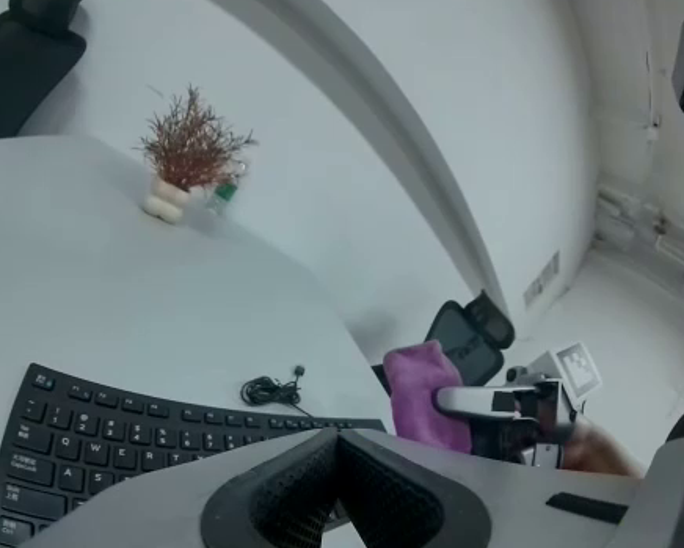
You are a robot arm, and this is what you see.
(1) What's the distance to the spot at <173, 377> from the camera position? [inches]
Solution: Estimated at 7.2 inches.
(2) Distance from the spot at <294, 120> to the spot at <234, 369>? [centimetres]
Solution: 85.0 centimetres
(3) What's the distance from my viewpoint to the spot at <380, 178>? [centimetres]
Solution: I'd estimate 101.3 centimetres.
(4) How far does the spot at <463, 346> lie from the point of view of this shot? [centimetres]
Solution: Roughly 107.8 centimetres from the viewpoint.
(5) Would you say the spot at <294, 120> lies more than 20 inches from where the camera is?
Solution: yes
